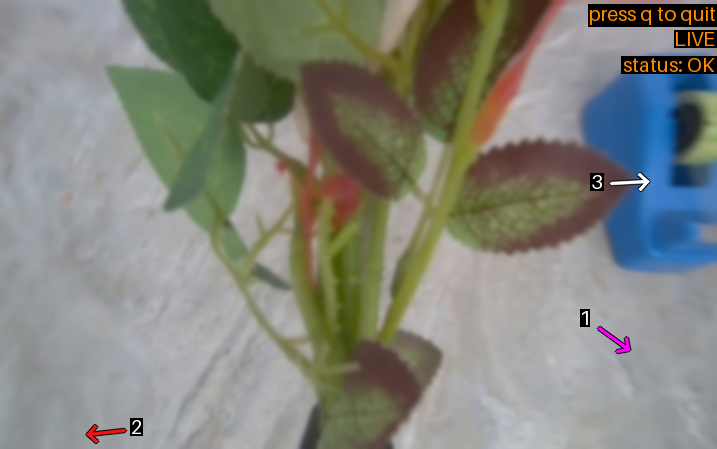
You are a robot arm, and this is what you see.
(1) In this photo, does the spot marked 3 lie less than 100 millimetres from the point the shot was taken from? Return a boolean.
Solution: false
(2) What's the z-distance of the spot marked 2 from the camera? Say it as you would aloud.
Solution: one hundred ninety-seven millimetres
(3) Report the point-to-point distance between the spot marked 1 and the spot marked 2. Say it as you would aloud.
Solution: three hundred twenty-four millimetres
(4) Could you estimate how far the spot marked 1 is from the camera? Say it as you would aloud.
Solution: two hundred ten millimetres
